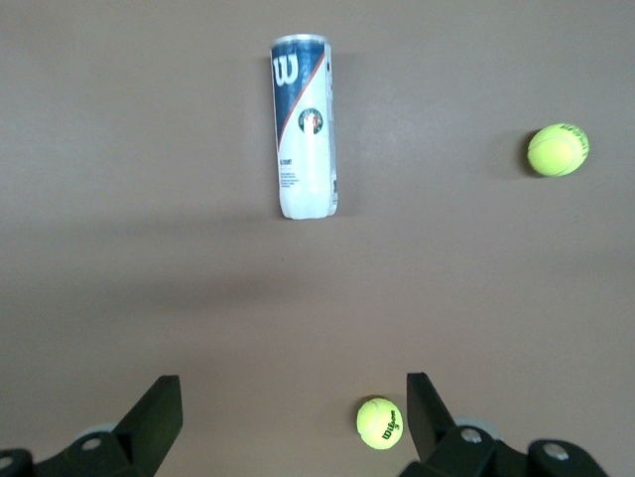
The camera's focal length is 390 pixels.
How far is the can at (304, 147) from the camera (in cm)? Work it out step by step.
Real size ≈ 21.0 cm
Edge pixels: (300, 34), (307, 217)
Size in the image = √((307 − 300)² + (217 − 34)²) = 183 px
Distance = focal length × real size ÷ size in the image = 390 × 21.0 ÷ 183 = 44.8 cm
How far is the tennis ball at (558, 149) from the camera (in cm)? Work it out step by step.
Real size ≈ 6.3 cm
Edge pixels: (558, 124), (558, 175)
Size in the image = 175 − 124 = 51 px
Distance = focal length × real size ÷ size in the image = 390 × 6.3 ÷ 51 = 48.2 cm
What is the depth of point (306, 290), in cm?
56.0
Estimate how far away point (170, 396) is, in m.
0.139
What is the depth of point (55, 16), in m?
0.483
